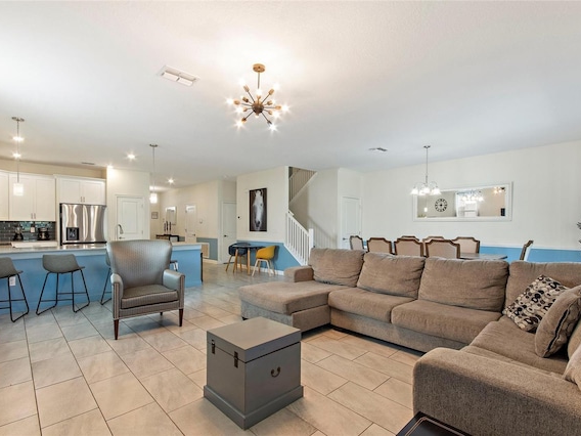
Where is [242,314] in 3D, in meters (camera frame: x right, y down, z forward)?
(-0.61, 1.24, 3.91)

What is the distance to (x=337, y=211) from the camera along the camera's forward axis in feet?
25.2

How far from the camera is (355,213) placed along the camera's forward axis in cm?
821

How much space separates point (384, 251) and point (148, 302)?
3456 millimetres

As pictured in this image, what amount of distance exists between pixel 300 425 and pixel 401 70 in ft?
9.80

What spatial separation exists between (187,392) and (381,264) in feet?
7.78

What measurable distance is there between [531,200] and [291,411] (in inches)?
242

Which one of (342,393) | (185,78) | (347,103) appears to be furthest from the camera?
(347,103)

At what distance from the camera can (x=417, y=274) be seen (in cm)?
331

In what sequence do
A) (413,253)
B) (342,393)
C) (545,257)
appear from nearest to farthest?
1. (342,393)
2. (413,253)
3. (545,257)

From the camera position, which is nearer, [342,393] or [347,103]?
[342,393]

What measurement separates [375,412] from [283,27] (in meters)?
2.75

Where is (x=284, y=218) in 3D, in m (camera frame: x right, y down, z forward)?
(-0.14, 0.01, 7.59)

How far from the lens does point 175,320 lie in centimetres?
391

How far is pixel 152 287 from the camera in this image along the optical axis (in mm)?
3846

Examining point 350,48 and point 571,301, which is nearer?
point 571,301

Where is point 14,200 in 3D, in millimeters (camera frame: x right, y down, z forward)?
(-5905, -383, 6541)

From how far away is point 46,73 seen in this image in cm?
290

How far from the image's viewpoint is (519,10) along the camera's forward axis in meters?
2.06

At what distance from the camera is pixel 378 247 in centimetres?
499

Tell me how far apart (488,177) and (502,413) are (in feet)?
20.4

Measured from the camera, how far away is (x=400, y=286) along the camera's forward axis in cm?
333

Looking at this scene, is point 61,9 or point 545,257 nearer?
point 61,9
